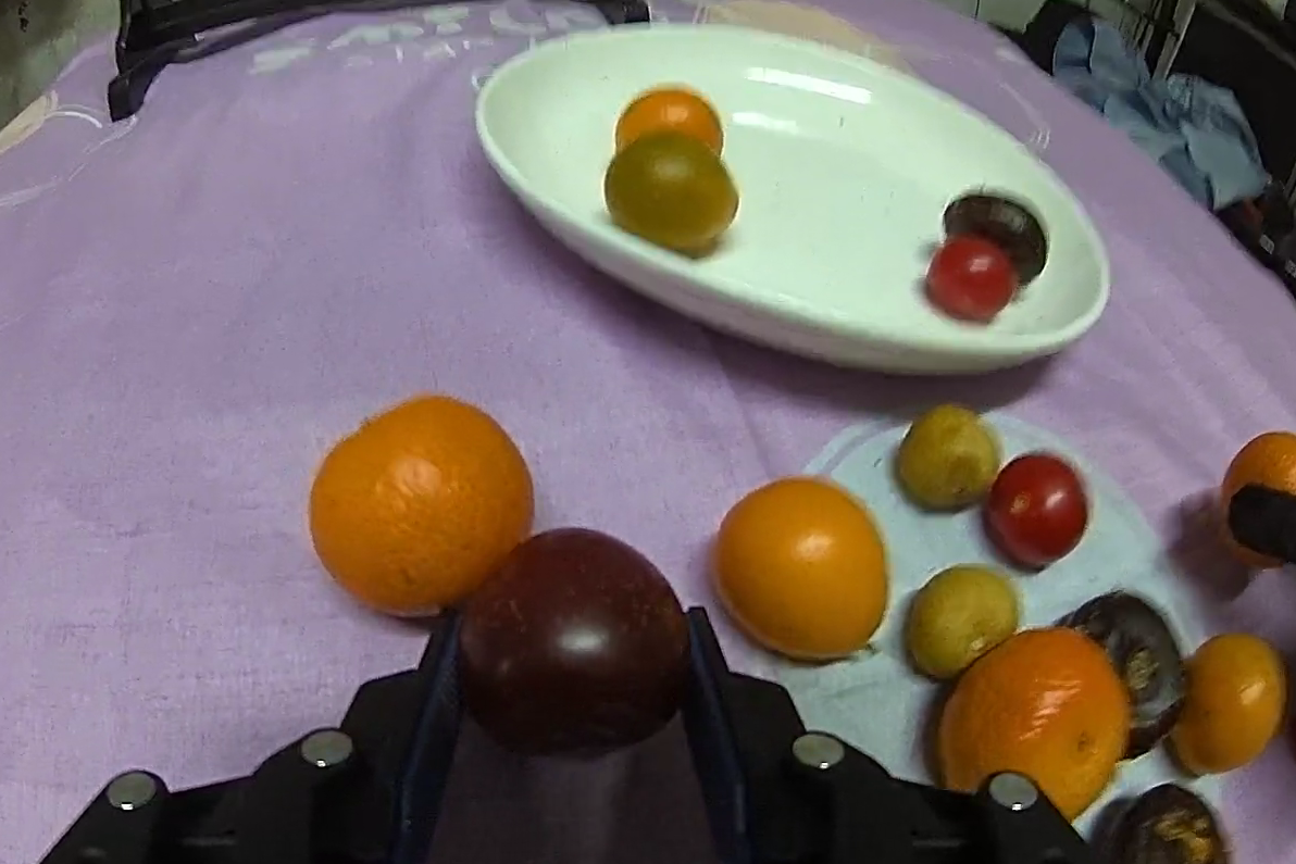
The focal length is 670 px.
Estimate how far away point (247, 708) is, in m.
0.120
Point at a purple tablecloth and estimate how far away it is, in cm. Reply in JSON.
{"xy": [82, 416], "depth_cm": 16.1}
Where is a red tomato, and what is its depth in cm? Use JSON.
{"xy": [1035, 509], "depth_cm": 13.7}
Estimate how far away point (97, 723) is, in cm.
11.1
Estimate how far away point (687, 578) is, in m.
0.146
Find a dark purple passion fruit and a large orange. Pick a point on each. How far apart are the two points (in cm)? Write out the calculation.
Dark purple passion fruit: at (571, 639), depth ≈ 9.7 cm
Large orange: at (419, 503), depth ≈ 11.2 cm
Gap in the image plane ≈ 3.2 cm
Depth gap = 11.2 - 9.7 = 1.5 cm
Straight-line distance = √(gap in the image plane² + depth gap²) = √(3.2² + 1.5²) = 3.5 cm
